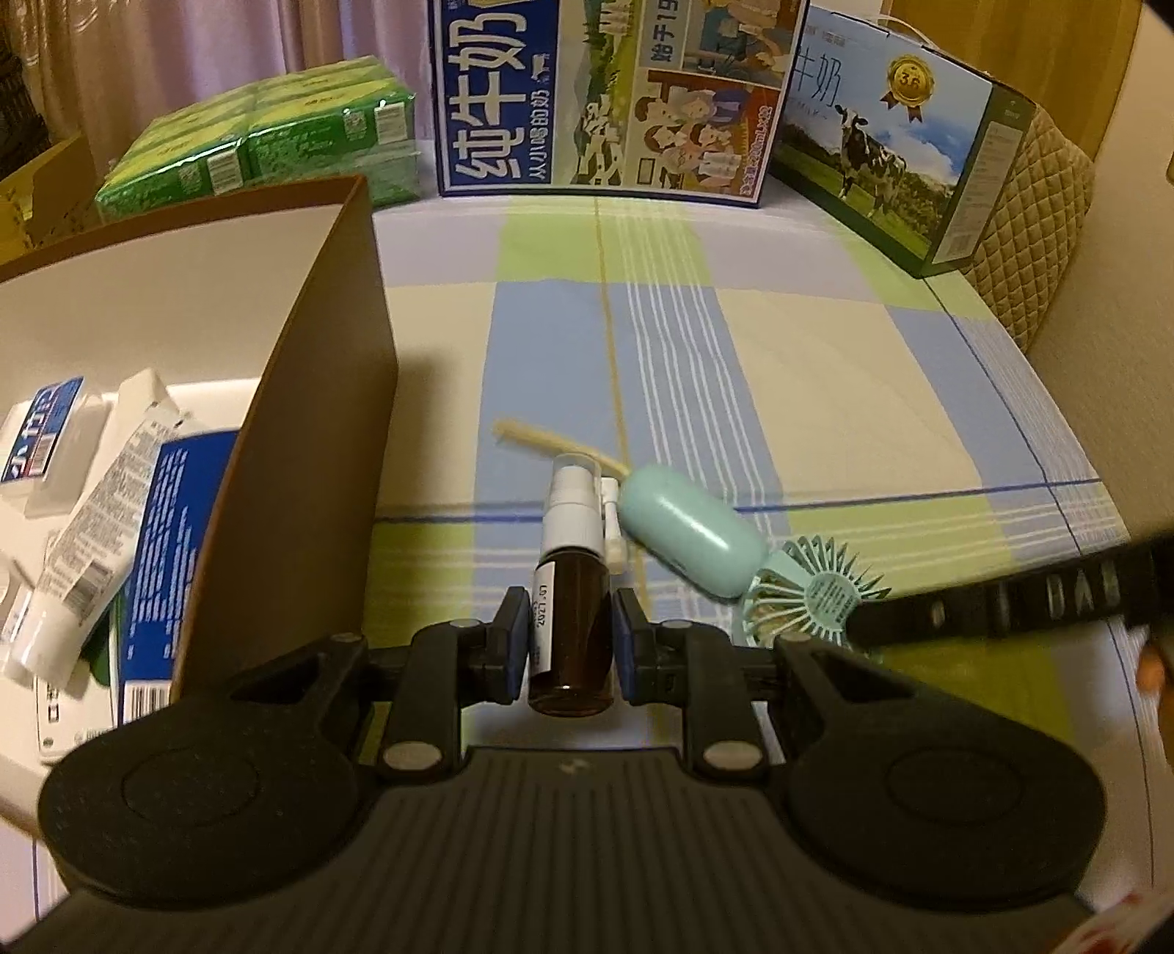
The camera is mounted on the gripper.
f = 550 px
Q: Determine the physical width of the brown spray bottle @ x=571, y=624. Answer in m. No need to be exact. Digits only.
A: 0.02
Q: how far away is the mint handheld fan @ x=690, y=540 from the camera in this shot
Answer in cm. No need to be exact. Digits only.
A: 22
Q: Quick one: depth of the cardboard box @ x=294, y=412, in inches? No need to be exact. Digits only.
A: 6
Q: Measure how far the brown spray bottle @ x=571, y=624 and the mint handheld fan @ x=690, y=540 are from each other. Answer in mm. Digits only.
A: 90
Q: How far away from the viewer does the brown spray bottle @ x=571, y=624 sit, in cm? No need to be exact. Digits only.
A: 14
